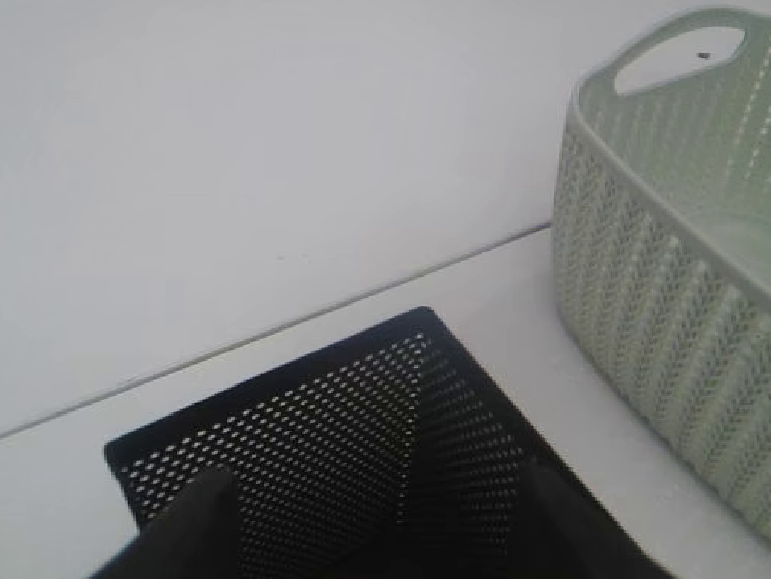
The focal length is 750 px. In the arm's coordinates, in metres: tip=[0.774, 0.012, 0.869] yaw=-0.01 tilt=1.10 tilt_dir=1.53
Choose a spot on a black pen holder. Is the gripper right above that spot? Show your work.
Black pen holder: pixel (332, 443)
Where the gripper would land: below the picture
Offset right in the picture: about -0.008 m
Offset up in the picture: about 0.039 m
Picture right, in the arm's axes = (cos(yaw), sin(yaw)) = (cos(-0.01), sin(-0.01)) = (1.000, -0.010)
Picture up, in the arm's axes = (-sin(yaw), cos(yaw)) = (0.010, 1.000)
Move = offset right * picture right + offset up * picture up = -0.008 * (1.000, -0.010) + 0.039 * (0.010, 1.000) = (-0.008, 0.039) m
Goal = tip + move = (0.774, 0.012) + (-0.008, 0.039) = (0.766, 0.051) m
Distance to move = sqrt((-0.008)^2 + 0.039^2) = 0.040 m
Lined up (within 0.02 m)? 0.040 >= 0.02, so no
